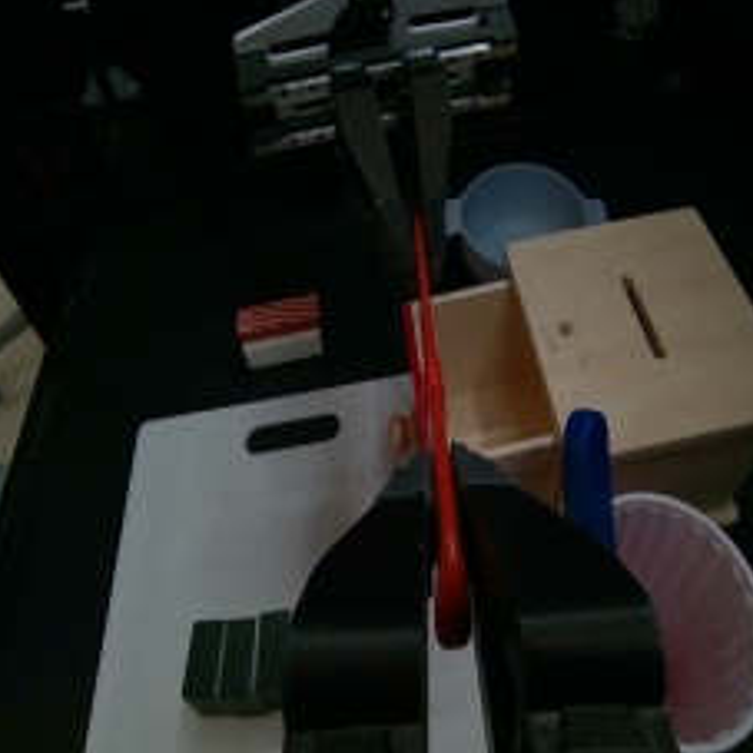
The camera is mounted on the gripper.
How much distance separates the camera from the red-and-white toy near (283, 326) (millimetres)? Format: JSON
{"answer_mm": 474}

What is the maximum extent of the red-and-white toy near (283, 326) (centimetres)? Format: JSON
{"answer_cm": 7.2}

